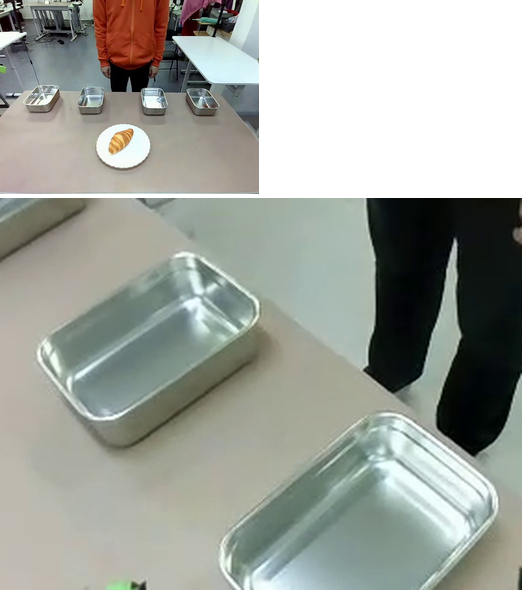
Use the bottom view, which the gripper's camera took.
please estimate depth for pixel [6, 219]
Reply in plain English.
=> Pixel [6, 219] has a depth from the camera of 70.8 cm.
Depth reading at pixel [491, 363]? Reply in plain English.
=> The z-distance from the camera to pixel [491, 363] is 121.3 cm.
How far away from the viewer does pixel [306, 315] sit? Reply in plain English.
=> The distance between the camera and pixel [306, 315] comes out to 187.9 cm.
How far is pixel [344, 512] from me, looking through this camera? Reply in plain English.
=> Pixel [344, 512] has a depth from the camera of 51.6 cm.
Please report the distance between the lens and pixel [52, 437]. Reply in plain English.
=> The estimated depth of pixel [52, 437] from the camera is 58.3 cm.
